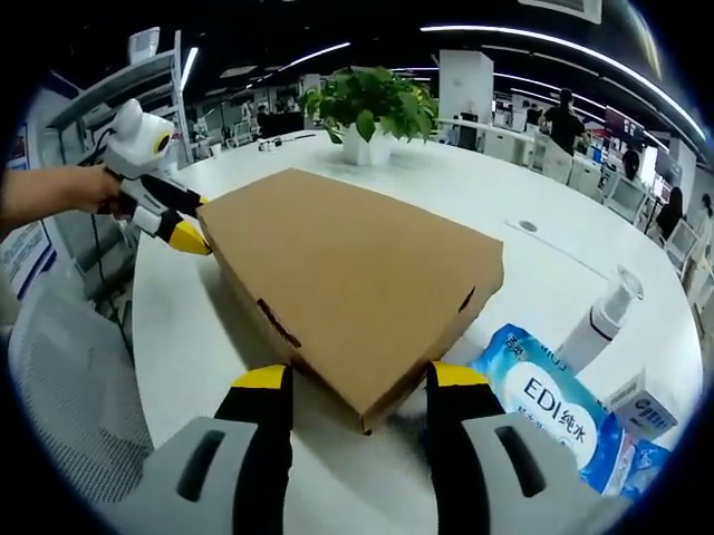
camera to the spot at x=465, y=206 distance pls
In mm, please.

Around 403 mm.

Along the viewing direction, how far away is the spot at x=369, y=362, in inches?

I'd say 3 in.

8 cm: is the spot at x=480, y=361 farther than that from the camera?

Yes.

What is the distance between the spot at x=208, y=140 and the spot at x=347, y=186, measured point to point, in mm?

About 5723 mm.

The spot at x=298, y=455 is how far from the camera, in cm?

I'd estimate 12 cm.

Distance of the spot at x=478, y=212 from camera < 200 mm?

No.

